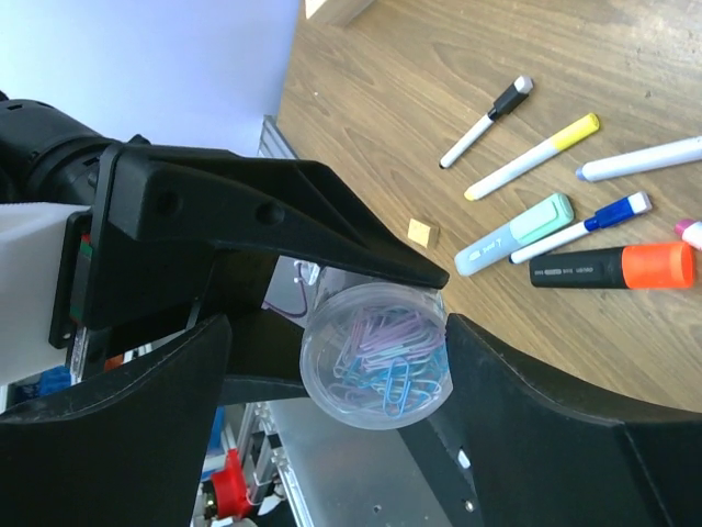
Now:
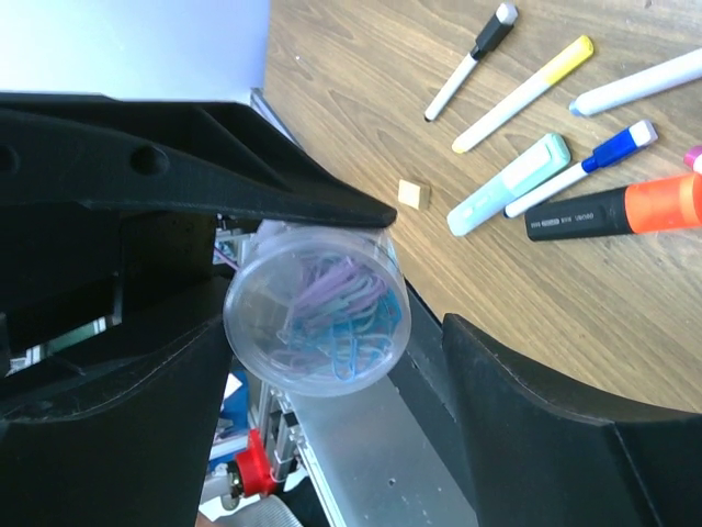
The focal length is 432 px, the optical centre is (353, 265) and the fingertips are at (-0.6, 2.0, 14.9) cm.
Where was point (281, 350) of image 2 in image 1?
[338, 384]
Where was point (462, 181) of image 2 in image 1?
[471, 226]
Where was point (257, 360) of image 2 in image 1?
[319, 391]
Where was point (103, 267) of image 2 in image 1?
[192, 291]
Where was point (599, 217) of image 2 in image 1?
[598, 272]
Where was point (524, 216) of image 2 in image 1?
[529, 264]
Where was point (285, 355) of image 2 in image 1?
[342, 388]
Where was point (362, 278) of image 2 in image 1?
[425, 330]
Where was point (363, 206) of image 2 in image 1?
[426, 268]
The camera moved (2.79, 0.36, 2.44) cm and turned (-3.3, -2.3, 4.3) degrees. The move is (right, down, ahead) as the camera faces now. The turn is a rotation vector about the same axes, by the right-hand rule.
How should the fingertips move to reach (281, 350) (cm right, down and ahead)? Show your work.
In image 1: (338, 384)
Lens distortion: small
Without the rotation = (338, 384) rotated by (3.3, 2.3, -4.3) degrees = (363, 358)
Shift in x = 363 - 281 = 82 px
Pixels from centre = 363 - 353 = 10 px
Depth = (focal length * move right - pixels from centre * move ahead) / shift = (432 * 2.79 - 10 * 2.44) / 82 = (1205.28 - 24.4) / 82 = 1180.88 / 82 = 14.4 cm
Right of the camera = (x - centre x) * depth / focal length = (281 - 353) * 14.4 / 432 = -2.4 cm
Down from the camera = (y - centre y) * depth / focal length = (350 - 265) * 14.4 / 432 = 2.8 cm
Offset = (right, down, depth) - fingertips = (-2.4, 2.8, 14.4) - (-0.6, 2.0, 14.9) = (-1.8, 0.8, -0.5) cm
Between the fingers? yes
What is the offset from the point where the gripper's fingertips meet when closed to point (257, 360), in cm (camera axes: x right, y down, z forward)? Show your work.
In image 1: (319, 391)
Lens distortion: small
Without the rotation = (319, 391) rotated by (3.3, 2.3, -4.3) degrees = (345, 366)
Shift in x = 345 - 257 = 88 px
Pixels from centre = 345 - 353 = -8 px
Depth = (focal length * move right - pixels from centre * move ahead) / shift = (432 * 2.79 - (-8) * 2.44) / 88 = (1205.28 - (-19.52)) / 88 = 1224.8 / 88 = 13.9 cm
Right of the camera = (x - centre x) * depth / focal length = (257 - 353) * 13.9 / 432 = -3.1 cm
Down from the camera = (y - centre y) * depth / focal length = (360 - 265) * 13.9 / 432 = 3.1 cm
Offset = (right, down, depth) - fingertips = (-3.1, 3.1, 13.9) - (-0.6, 2.0, 14.9) = (-2.5, 1.1, -1.0) cm
Between the fingers? maybe
